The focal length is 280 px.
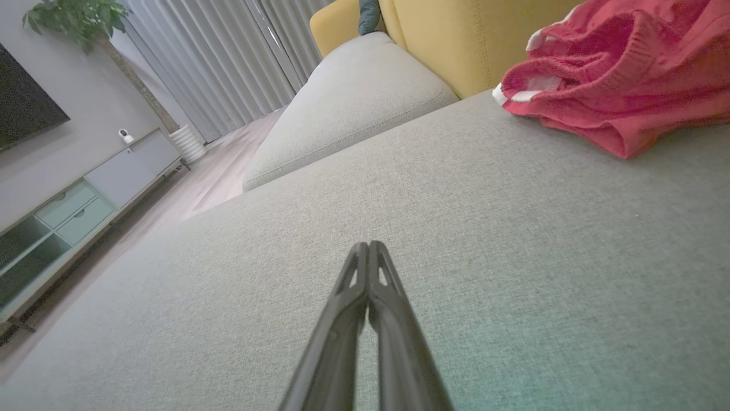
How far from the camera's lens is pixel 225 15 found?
9.962ft

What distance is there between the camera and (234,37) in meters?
3.17

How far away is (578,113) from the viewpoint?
0.20 m

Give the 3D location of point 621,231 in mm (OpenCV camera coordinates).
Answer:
(142, 2, 151)

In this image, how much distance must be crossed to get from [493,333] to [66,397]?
0.39 metres

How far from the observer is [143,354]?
0.25 m

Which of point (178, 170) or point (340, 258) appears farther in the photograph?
point (178, 170)

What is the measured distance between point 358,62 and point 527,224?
116.0 cm

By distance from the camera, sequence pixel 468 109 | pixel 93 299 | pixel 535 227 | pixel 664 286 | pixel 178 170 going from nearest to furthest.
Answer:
pixel 664 286
pixel 535 227
pixel 468 109
pixel 93 299
pixel 178 170

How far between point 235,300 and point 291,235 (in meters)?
0.08

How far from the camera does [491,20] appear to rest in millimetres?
438

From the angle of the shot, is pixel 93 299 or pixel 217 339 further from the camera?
pixel 93 299

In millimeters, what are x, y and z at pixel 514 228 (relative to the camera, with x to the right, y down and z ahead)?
(96, 0, 180)

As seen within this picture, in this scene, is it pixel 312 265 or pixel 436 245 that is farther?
pixel 312 265

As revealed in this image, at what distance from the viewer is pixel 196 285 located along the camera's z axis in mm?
291

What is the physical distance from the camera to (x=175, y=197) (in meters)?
2.33

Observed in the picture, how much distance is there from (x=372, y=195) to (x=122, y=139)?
11.436 ft

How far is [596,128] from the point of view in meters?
0.18

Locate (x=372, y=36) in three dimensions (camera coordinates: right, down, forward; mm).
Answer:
(47, -1356, 1958)

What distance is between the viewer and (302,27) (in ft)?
10.32

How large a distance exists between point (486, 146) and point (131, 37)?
4554 millimetres

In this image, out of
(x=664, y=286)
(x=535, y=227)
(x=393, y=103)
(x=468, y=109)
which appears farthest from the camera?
(x=393, y=103)

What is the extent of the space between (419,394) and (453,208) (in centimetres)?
17.6
